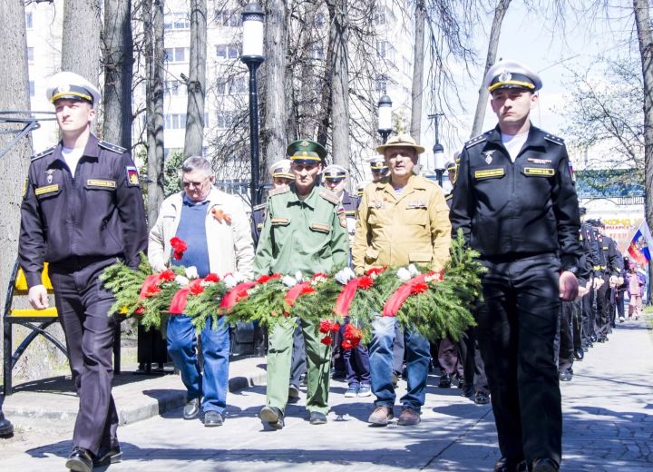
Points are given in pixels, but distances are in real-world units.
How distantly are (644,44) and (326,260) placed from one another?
18.4m

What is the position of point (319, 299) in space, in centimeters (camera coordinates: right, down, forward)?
(-4, 38, 669)

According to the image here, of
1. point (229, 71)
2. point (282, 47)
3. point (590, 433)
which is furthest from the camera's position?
point (229, 71)

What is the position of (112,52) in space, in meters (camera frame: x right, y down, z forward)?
(-3.35, -2.87, 17.16)

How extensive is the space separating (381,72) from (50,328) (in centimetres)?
1542

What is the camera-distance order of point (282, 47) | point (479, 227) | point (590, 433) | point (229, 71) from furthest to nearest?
1. point (229, 71)
2. point (282, 47)
3. point (590, 433)
4. point (479, 227)

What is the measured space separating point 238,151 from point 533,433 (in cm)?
2384

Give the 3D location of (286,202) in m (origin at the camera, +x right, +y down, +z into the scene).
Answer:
(-0.33, -0.27, 9.05)

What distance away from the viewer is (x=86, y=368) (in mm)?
6629

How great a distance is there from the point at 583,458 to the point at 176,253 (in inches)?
125

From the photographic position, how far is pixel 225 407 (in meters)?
9.12

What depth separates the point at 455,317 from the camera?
245 inches

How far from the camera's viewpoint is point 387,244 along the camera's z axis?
8797 millimetres

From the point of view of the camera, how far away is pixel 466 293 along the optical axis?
6.20 metres

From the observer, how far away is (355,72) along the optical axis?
83.4 ft

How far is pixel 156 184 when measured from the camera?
28094mm

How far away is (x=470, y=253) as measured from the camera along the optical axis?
20.0 ft

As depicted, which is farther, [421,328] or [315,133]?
[315,133]

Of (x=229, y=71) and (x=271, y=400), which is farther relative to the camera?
(x=229, y=71)

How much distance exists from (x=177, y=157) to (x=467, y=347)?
56.2m

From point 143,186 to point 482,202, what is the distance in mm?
34816

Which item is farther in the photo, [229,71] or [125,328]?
[229,71]

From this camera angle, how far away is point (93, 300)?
21.9 ft
